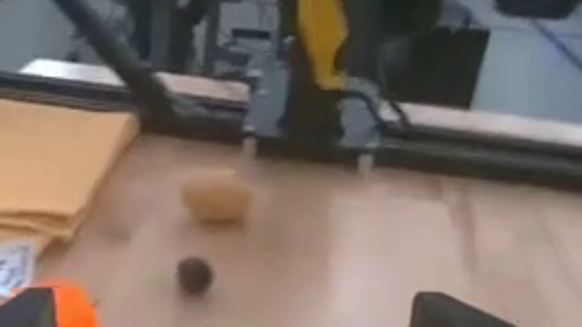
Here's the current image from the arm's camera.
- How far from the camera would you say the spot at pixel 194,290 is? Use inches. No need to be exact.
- 18 inches
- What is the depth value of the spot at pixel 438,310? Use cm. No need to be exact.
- 10 centimetres
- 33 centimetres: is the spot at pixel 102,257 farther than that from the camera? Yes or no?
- yes
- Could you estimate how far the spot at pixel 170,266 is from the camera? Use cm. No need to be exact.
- 48 centimetres
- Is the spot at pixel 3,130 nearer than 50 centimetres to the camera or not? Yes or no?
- no
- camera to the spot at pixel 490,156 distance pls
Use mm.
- 683 millimetres
